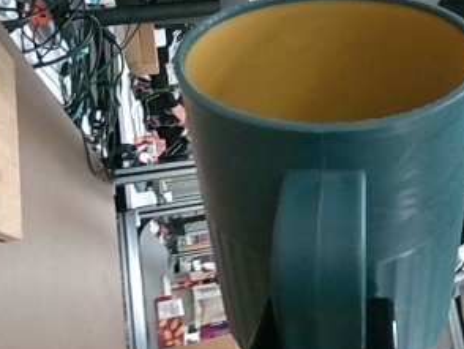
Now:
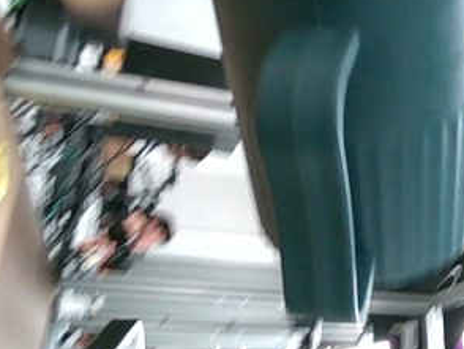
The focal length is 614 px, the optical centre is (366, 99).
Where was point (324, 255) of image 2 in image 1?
moved
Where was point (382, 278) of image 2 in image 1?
moved
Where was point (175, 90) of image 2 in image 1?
out of view
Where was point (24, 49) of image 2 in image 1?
out of view
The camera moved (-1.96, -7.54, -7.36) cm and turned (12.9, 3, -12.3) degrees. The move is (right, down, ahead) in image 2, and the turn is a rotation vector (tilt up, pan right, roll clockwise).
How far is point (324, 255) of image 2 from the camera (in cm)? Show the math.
Same point in image 1: it moved, so can't triangulate
Depth: about 15.9 cm
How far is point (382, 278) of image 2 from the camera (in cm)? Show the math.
Same point in image 1: it moved, so can't triangulate
Depth: about 18.1 cm
